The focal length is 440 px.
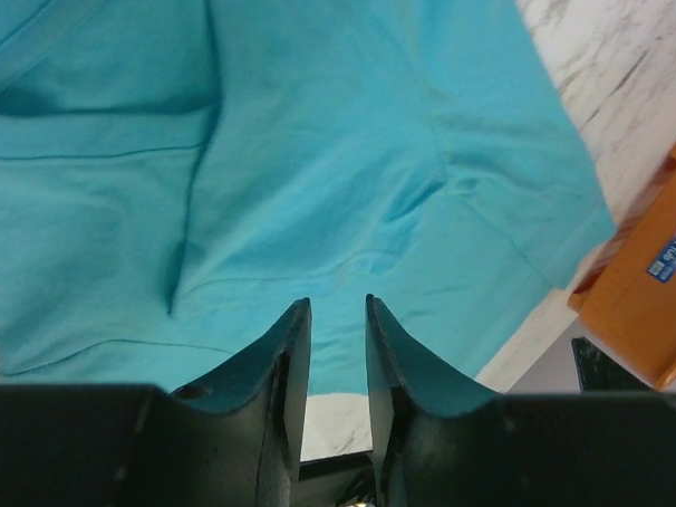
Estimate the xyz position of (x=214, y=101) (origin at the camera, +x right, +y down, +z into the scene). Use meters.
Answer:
(-0.052, -0.064, 0.182)

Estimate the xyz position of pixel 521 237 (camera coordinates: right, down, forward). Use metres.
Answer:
(0.187, -0.017, 0.444)

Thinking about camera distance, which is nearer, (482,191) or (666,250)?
(482,191)

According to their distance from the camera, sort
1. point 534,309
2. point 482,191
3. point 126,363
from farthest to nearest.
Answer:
point 534,309
point 482,191
point 126,363

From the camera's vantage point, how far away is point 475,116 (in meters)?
0.28

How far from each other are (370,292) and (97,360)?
191mm

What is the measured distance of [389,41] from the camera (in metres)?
0.21

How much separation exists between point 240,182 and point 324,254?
8.7cm

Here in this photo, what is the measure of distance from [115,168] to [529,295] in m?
0.53

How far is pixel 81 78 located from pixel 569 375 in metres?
0.91

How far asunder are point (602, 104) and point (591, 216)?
18.2cm

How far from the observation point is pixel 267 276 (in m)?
0.26

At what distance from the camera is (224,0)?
0.16 m

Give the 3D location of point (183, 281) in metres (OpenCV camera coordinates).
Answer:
(-0.081, 0.015, 0.229)

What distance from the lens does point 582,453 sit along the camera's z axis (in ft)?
0.10

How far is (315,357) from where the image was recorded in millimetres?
357

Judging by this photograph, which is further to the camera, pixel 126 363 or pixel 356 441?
pixel 356 441

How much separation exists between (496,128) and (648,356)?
0.49m

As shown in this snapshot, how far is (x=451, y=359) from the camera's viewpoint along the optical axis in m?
0.55

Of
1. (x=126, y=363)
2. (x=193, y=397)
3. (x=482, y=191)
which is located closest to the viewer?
(x=193, y=397)

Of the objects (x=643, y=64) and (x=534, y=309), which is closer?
(x=643, y=64)

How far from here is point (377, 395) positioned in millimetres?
102

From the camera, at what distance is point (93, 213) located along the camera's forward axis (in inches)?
7.12
